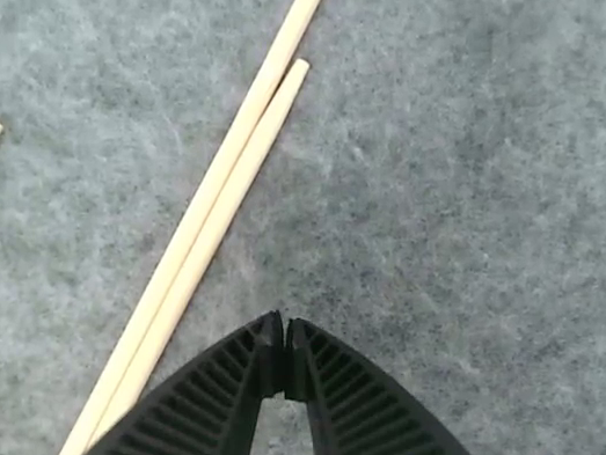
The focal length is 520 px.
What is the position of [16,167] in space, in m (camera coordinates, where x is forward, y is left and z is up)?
(0.143, 0.077, 0.016)

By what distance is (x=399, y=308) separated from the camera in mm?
134

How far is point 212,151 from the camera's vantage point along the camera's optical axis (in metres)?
0.139

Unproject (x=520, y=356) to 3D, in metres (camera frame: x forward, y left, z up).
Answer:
(0.131, -0.054, -0.032)

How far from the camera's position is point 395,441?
87 mm

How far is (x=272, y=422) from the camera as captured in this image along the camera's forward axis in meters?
0.135

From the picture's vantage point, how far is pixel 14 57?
0.144 m

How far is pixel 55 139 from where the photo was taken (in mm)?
143

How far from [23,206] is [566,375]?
0.483ft

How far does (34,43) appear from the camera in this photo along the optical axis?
14.4cm

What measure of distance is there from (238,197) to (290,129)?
0.022 meters

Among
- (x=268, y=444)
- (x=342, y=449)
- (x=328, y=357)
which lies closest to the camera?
(x=342, y=449)

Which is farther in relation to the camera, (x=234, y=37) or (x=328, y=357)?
(x=234, y=37)

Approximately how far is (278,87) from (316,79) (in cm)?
1.0

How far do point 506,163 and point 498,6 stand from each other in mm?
40

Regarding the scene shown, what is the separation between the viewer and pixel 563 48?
133 millimetres

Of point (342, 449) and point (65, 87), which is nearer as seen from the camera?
point (342, 449)

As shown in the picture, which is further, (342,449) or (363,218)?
(363,218)

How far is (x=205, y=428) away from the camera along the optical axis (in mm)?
90

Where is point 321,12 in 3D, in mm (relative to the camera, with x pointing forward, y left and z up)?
(138, -5, 56)

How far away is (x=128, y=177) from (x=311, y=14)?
6.4 centimetres

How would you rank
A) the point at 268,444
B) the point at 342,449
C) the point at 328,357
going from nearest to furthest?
the point at 342,449 < the point at 328,357 < the point at 268,444
